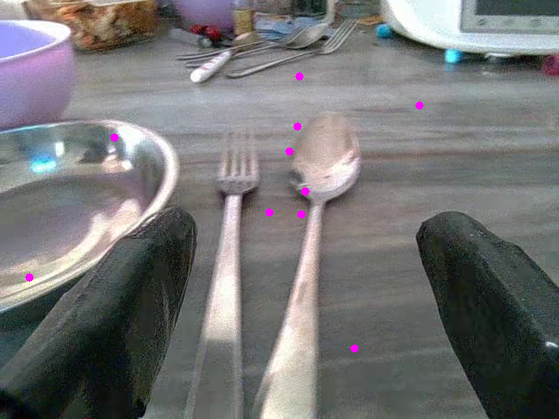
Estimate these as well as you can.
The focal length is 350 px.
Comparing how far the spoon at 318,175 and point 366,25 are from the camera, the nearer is the spoon at 318,175.
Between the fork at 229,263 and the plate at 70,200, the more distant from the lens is the plate.
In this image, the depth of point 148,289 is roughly 7 cm.
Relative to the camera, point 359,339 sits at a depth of 12 cm.
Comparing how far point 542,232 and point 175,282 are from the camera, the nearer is point 175,282.
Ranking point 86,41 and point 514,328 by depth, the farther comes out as point 86,41.
